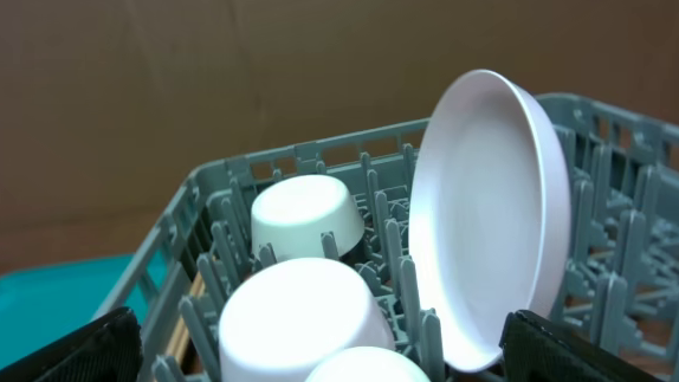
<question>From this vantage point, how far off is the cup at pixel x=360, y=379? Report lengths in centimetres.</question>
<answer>That's 15.4 cm.</answer>
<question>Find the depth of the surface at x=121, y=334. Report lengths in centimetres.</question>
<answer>That's 8.4 cm.</answer>
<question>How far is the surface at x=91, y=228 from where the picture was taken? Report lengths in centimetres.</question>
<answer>I'd say 63.6 cm.</answer>
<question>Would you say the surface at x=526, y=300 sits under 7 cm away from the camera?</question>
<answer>No</answer>
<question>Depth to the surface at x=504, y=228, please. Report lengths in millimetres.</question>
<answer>About 243 mm.</answer>
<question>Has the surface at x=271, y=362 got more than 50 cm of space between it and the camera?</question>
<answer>No</answer>
